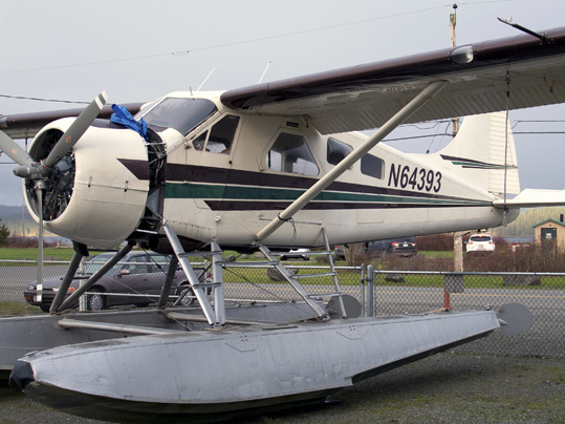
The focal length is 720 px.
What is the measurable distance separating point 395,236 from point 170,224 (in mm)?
4235

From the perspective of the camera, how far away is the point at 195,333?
7004 millimetres

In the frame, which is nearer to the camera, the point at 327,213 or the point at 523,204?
the point at 327,213

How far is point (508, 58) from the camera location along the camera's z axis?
734cm

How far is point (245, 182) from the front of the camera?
28.2 feet

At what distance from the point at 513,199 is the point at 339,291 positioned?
15.0ft

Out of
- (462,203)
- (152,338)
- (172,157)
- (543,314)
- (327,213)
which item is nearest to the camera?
(152,338)

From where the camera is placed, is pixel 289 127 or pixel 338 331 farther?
pixel 289 127

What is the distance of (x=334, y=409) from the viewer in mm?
7582

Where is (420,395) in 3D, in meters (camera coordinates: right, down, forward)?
(1.60, 2.12, 8.17)

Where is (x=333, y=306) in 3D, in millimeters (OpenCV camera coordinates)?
(672, 1233, 9270)

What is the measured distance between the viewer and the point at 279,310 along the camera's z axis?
10.7m

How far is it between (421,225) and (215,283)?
4.45 m

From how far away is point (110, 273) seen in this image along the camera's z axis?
1614cm

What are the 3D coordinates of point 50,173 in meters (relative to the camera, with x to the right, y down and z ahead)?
(-2.23, -0.37, 7.18)

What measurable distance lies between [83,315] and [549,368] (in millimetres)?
6253

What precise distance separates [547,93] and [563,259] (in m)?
16.5

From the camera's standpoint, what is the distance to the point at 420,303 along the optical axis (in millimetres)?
14797

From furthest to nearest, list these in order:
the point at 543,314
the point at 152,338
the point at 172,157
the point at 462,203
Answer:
the point at 543,314 > the point at 462,203 > the point at 172,157 > the point at 152,338

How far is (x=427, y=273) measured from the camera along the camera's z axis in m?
11.6

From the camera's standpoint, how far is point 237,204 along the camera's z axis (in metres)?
8.50

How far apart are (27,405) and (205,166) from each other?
3308mm

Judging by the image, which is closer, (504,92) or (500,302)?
(504,92)
